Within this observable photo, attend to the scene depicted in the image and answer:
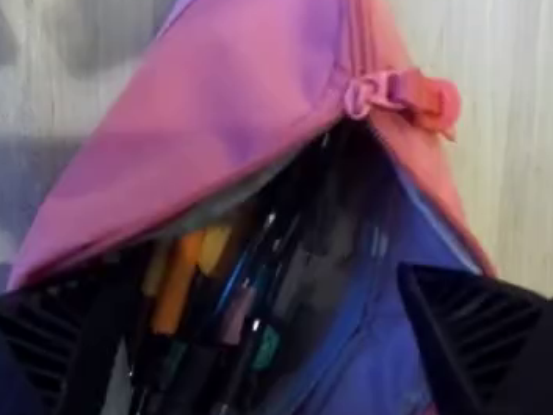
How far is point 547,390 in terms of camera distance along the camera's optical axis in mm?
125

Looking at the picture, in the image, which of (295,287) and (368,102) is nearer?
(368,102)

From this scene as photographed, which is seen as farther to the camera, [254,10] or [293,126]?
[254,10]

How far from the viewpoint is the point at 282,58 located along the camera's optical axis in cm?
20.1

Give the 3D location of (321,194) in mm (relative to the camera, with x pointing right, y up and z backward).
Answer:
(17, 5, -219)

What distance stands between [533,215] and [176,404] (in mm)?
214

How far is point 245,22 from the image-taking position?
0.212m

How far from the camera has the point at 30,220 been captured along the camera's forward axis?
0.752 ft

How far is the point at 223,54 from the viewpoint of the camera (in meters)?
0.209

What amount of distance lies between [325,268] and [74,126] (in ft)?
0.380

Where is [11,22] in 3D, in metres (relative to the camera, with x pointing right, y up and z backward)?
(-0.101, 0.071, -0.219)

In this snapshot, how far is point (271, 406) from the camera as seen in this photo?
8.87 inches

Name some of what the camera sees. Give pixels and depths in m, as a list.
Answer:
- bag (226, 140): 0.194 m

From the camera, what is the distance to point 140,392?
0.223 m

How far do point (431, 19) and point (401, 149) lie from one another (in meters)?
0.140

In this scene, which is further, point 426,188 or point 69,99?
point 69,99

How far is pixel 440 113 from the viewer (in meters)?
0.196

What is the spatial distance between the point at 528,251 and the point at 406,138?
182mm
